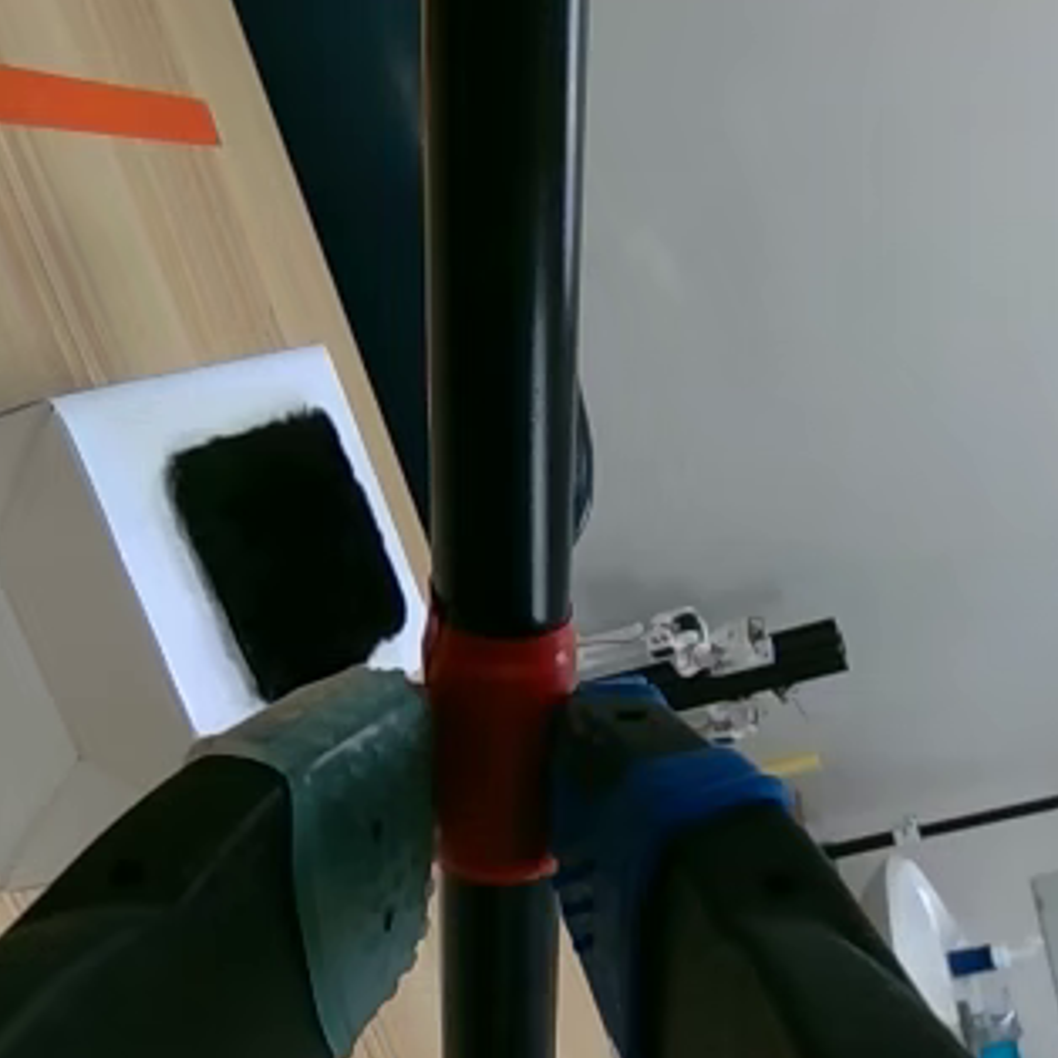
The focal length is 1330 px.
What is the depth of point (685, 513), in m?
1.923
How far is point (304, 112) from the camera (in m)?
0.675
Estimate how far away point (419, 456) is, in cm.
70.0
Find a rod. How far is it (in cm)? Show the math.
Pixel: (496, 395)
Edges: (432, 697), (561, 697)
Span in pixels = 561 - 432 = 129 px
Actual span ≈ 1.1 cm
Depth = focal length * actual span / span in pixels = 1330 * 1.1 / 129 = 11.3 cm
